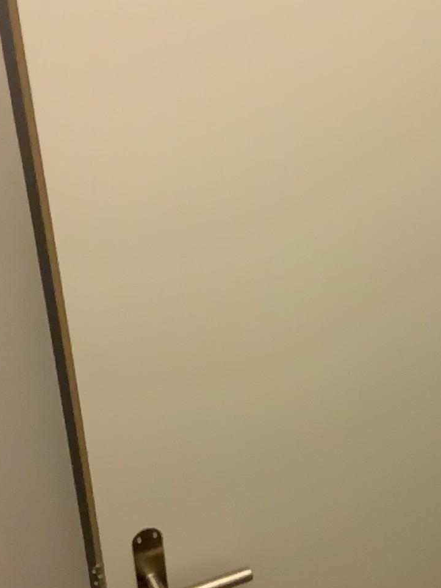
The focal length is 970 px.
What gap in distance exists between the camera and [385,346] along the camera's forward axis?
1.27 meters

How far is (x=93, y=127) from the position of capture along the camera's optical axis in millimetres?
1011

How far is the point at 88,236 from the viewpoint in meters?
1.05

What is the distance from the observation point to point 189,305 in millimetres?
1133

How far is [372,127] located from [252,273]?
8.8 inches

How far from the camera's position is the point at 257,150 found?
1096mm

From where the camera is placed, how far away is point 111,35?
0.99m

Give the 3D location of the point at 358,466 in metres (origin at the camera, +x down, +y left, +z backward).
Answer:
(0.24, -0.19, -1.32)

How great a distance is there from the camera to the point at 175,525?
125 cm

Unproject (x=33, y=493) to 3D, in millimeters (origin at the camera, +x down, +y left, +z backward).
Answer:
(339, 316, -1654)

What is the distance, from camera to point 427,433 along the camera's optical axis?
135cm

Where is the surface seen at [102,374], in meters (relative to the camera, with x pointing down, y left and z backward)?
(0.09, 0.14, -1.12)

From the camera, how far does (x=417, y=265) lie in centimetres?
124
